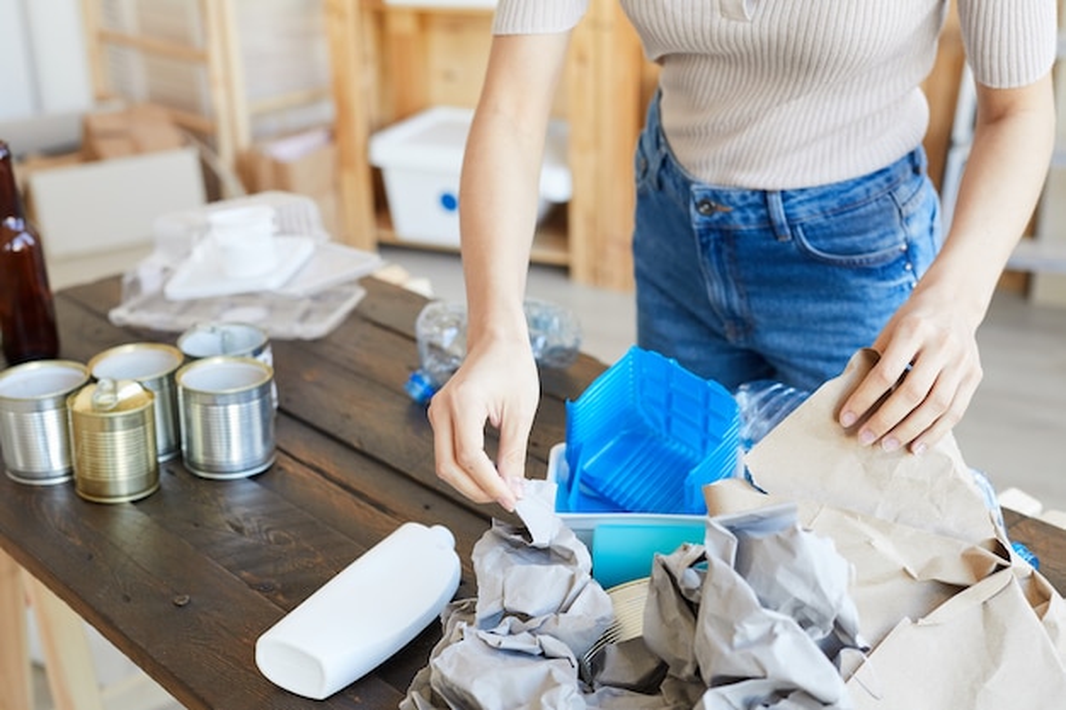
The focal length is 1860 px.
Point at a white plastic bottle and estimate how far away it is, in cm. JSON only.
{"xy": [361, 613], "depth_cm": 138.2}
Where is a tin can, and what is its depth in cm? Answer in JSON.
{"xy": [227, 416], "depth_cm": 159.5}
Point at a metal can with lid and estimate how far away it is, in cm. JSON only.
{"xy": [113, 441], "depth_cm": 156.1}
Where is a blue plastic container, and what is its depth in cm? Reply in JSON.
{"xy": [649, 438], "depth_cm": 155.0}
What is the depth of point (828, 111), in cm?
161.5
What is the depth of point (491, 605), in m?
1.285
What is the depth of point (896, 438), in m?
1.332
